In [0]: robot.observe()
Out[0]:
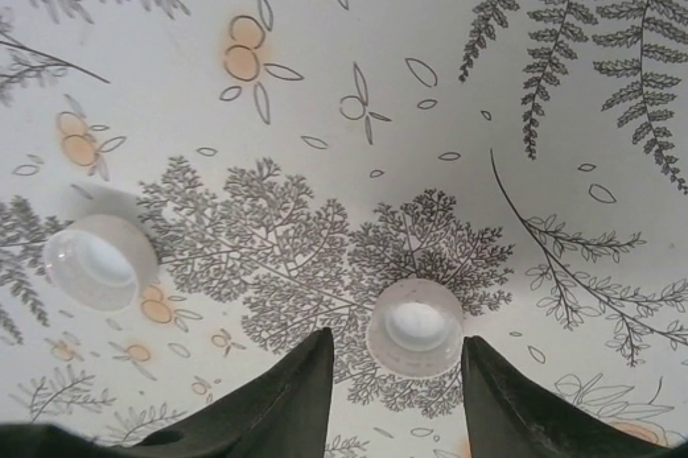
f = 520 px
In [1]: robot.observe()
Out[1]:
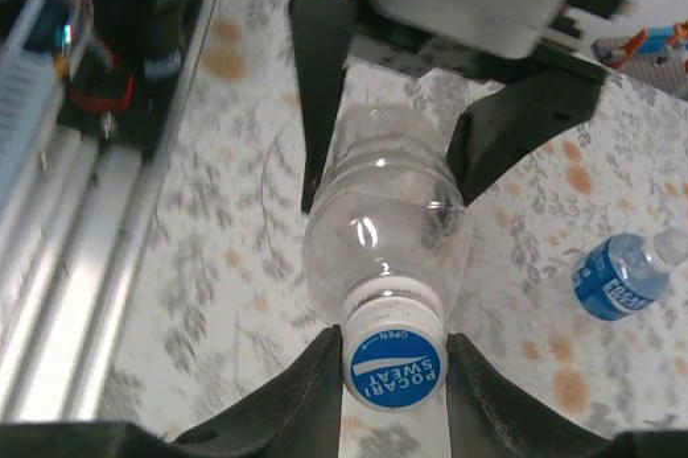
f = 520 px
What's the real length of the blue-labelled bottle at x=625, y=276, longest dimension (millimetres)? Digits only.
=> 93
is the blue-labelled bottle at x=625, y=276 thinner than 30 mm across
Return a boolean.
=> False
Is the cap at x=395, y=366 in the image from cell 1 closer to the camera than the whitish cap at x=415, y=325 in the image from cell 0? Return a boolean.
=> True
